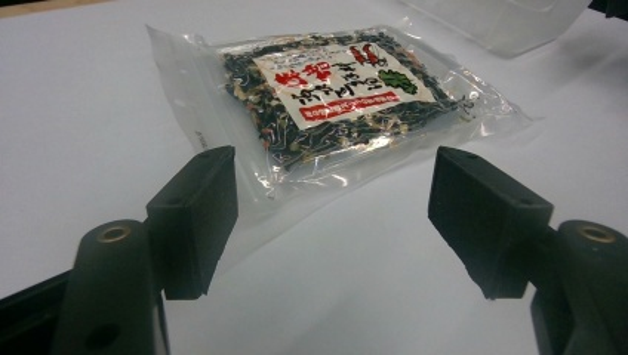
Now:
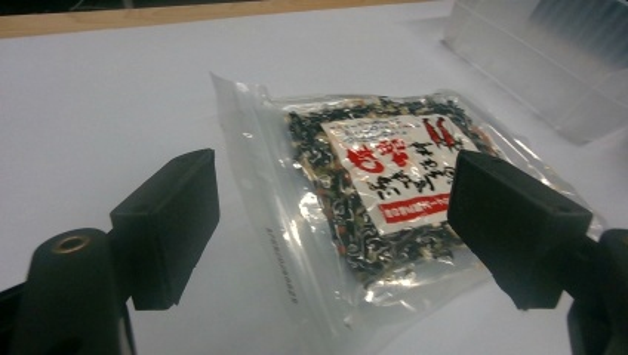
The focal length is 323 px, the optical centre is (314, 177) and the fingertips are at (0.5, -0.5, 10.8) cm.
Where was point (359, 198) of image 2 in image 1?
[283, 107]
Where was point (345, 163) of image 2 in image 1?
[273, 83]
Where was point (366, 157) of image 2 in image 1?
[292, 77]
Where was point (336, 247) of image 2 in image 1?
[262, 143]
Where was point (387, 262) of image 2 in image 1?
[305, 149]
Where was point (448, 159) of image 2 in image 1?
[370, 72]
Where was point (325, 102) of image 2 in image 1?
[257, 42]
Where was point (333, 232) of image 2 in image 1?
[259, 134]
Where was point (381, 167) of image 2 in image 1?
[305, 83]
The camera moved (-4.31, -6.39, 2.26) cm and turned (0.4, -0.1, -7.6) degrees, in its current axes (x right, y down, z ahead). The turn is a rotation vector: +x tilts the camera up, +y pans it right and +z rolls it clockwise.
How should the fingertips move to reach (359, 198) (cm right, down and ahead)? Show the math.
In image 1: (283, 107)
Lens distortion: small
Without the rotation = (283, 107) rotated by (-0.4, 0.1, 7.6) degrees = (293, 106)
Shift in y = 106 − 198 = -92 px
Pixels from centre = 106 − 177 = -71 px
Depth = (focal length × move down − pixels from centre × move ahead) / shift = (323 × (-6.39) − (-71) × 2.26) / (-92) = (-2063.97 − (-160.46)) / (-92) = -1903.51 / (-92) = 20.7 cm
Right of the camera = (x − centre x) × depth / focal length = (359 − 314) × 20.7 / 323 = 2.9 cm
Down from the camera = (y − centre y) × depth / focal length = (198 − 177) × 20.7 / 323 = 1.3 cm
Offset = (right, down, depth) − fingertips = (2.9, 1.3, 20.7) − (0.5, -0.5, 10.8) = (2.4, 1.8, 9.9) cm
Would closing now pinch that exact spot? no
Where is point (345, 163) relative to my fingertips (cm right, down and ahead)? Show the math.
In image 1: (273, 83)
Lens distortion: small
Without the rotation = (273, 83) rotated by (-0.4, 0.1, 7.6) degrees = (286, 81)
Shift in y = 81 − 163 = -82 px
Pixels from centre = 81 − 177 = -96 px
Depth = (focal length × move down − pixels from centre × move ahead) / shift = (323 × (-6.39) − (-96) × 2.26) / (-82) = (-2063.97 − (-216.96)) / (-82) = -1847.01 / (-82) = 22.5 cm
Right of the camera = (x − centre x) × depth / focal length = (345 − 314) × 22.5 / 323 = 2.2 cm
Down from the camera = (y − centre y) × depth / focal length = (163 − 177) × 22.5 / 323 = -1.0 cm
Offset = (right, down, depth) − fingertips = (2.2, -1.0, 22.5) − (0.5, -0.5, 10.8) = (1.7, -0.5, 11.7) cm
Would closing now pinch that exact spot? no
